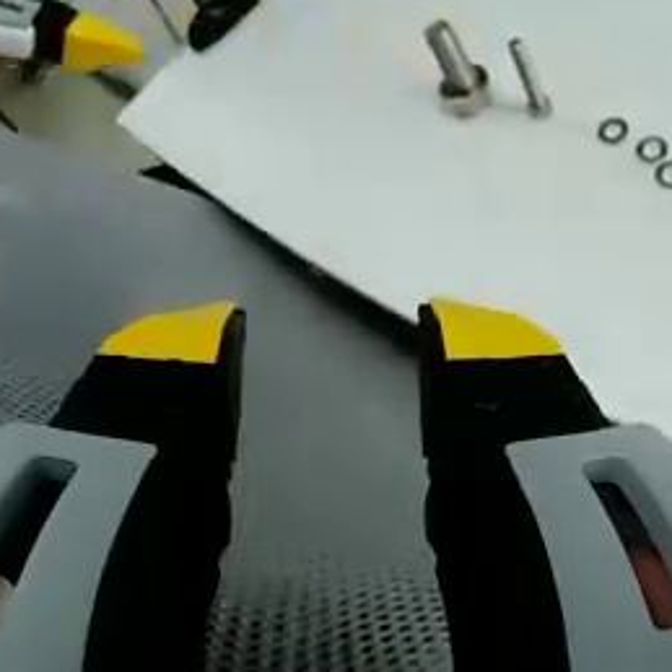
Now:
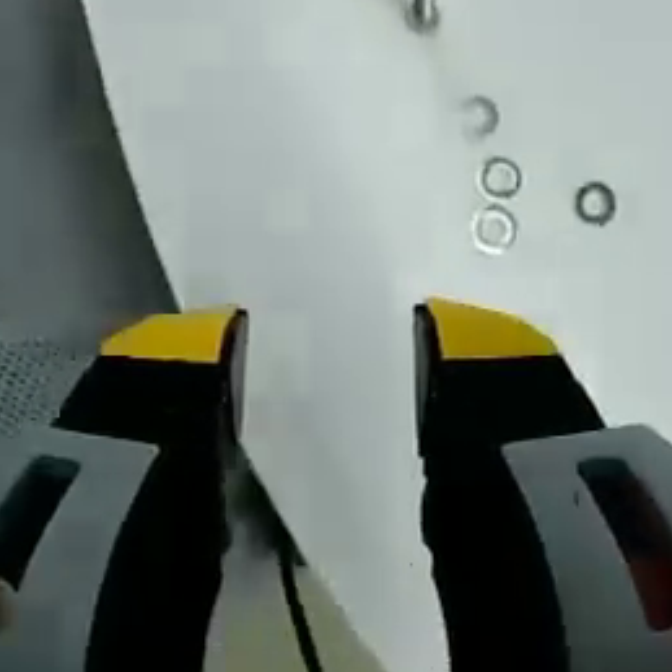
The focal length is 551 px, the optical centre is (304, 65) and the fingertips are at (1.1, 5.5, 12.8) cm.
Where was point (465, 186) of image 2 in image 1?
[634, 168]
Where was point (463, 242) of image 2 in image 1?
[648, 195]
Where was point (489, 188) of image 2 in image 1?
[648, 159]
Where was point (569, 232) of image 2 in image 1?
out of view
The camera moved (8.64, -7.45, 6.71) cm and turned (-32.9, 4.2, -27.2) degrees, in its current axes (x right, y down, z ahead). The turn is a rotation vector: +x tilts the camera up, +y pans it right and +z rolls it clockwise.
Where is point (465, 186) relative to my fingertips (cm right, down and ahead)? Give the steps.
In image 1: (634, 168)
Lens distortion: too large to triangulate
Estimated depth ≈ 21.8 cm
Right of the camera ≈ 6.7 cm
Down from the camera ≈ 5.0 cm
Offset = (right, down, depth) - fingertips = (6.7, 5.0, 21.8) - (1.1, 5.5, 12.8) = (5.6, -0.5, 9.0) cm
Between the fingers? no
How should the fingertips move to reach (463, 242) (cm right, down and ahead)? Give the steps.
In image 1: (648, 195)
Lens distortion: too large to triangulate
Estimated depth ≈ 20.8 cm
Right of the camera ≈ 6.4 cm
Down from the camera ≈ 7.2 cm
Offset = (right, down, depth) - fingertips = (6.4, 7.2, 20.8) - (1.1, 5.5, 12.8) = (5.3, 1.7, 8.0) cm
Between the fingers? no
